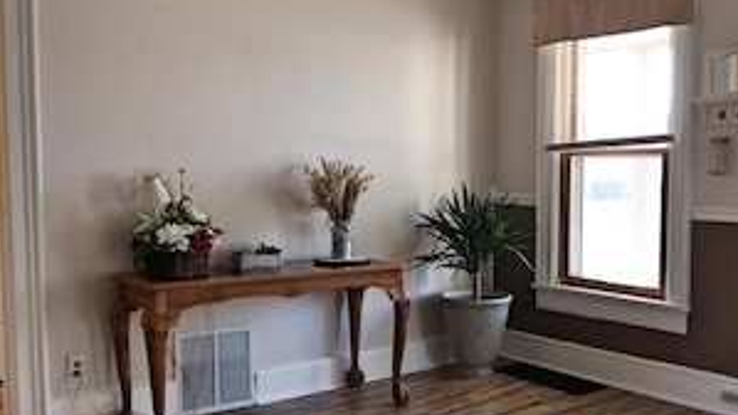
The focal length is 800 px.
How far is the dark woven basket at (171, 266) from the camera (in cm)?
341.6
